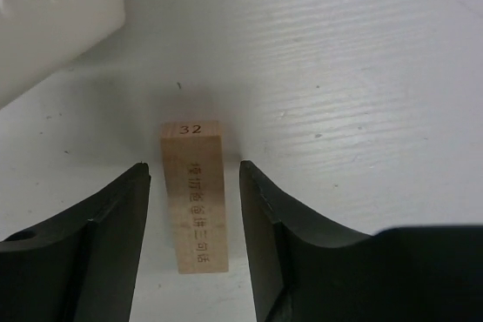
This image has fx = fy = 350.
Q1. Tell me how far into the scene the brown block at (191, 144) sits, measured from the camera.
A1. Looks like 134mm.

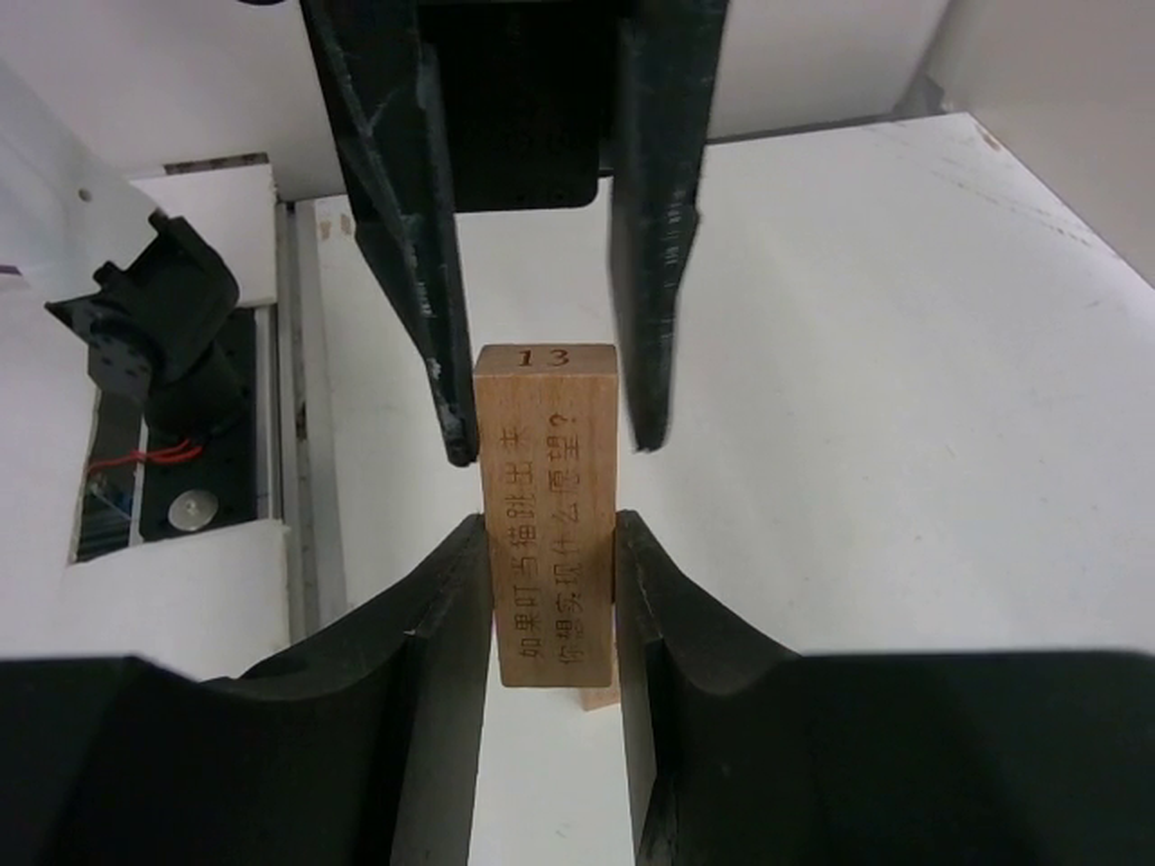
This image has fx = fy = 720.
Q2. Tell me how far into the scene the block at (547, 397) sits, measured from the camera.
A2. Looks like 123mm.

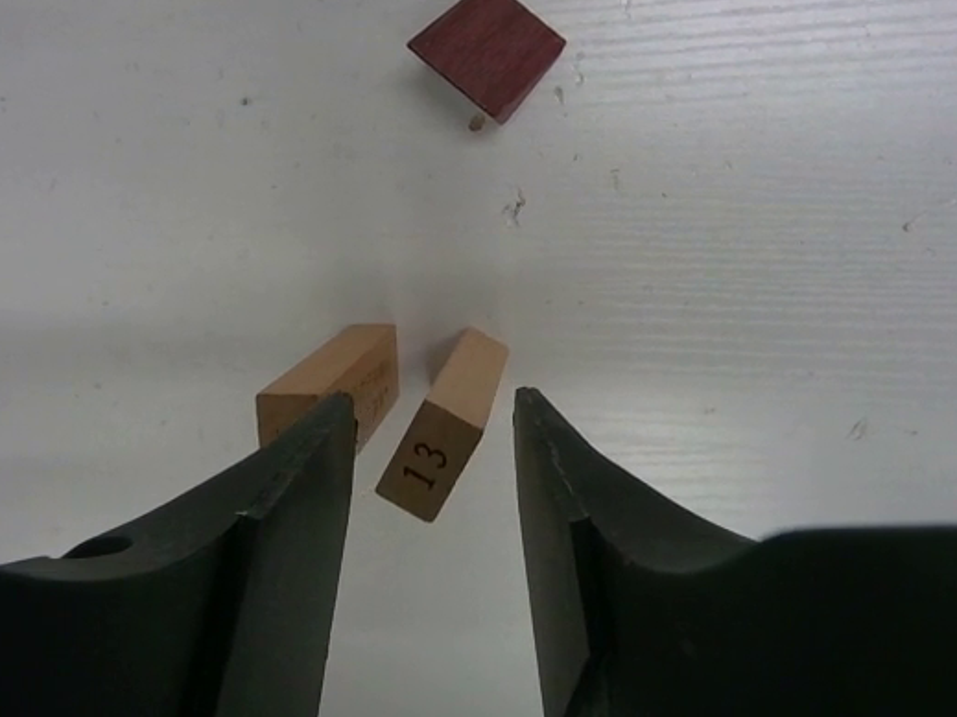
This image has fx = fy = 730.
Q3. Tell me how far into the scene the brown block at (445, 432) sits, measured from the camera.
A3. Looks like 151mm.

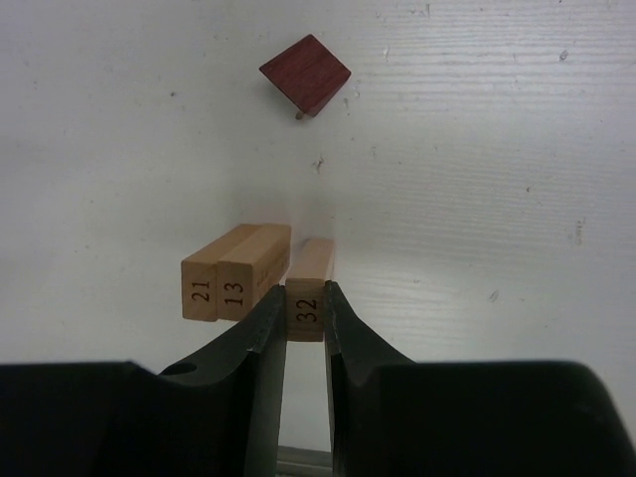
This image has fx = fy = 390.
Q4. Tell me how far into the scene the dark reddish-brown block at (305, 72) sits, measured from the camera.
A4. Looks like 185mm.

